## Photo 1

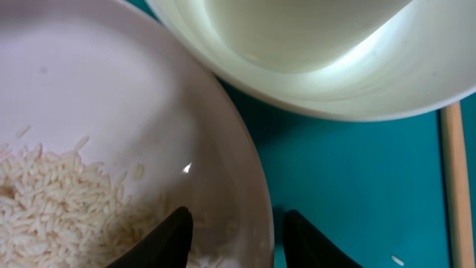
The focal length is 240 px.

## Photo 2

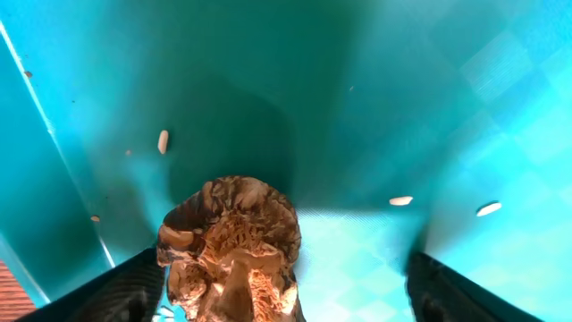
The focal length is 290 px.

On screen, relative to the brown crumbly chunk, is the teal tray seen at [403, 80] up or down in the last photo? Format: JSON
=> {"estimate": "up"}
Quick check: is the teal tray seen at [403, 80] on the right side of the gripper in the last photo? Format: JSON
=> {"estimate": true}
